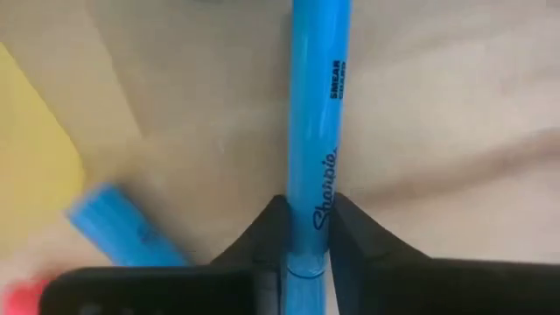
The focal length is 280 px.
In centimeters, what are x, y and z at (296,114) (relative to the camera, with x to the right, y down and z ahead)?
(0.6, -1.4, 8.9)

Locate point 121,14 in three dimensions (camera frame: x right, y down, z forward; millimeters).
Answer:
(-54, -50, 98)

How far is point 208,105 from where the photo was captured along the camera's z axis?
0.344 feet

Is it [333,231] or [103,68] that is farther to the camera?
[103,68]

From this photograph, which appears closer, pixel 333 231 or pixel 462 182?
pixel 333 231

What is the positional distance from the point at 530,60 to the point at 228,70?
4.24 inches

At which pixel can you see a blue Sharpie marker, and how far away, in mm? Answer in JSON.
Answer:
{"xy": [318, 114], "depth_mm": 86}

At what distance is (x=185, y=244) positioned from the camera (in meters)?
0.12

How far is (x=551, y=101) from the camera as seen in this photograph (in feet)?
0.34

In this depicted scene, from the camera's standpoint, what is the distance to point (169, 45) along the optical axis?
0.10 metres

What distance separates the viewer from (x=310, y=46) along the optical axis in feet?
0.27

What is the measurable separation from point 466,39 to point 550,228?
0.09 meters

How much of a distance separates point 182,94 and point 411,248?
0.09 metres

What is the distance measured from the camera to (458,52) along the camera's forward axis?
0.327 ft

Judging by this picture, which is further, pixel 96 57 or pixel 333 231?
pixel 96 57

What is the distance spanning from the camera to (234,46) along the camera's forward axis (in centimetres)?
10.0

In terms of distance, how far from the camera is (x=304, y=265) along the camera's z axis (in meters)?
0.10
